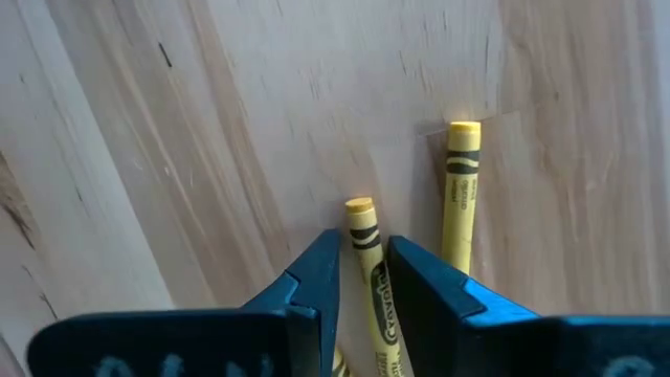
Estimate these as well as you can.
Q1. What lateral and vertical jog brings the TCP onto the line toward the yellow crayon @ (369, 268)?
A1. Left 2 mm, then down 3 mm

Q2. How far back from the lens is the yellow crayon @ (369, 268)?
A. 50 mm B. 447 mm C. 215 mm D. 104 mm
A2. D

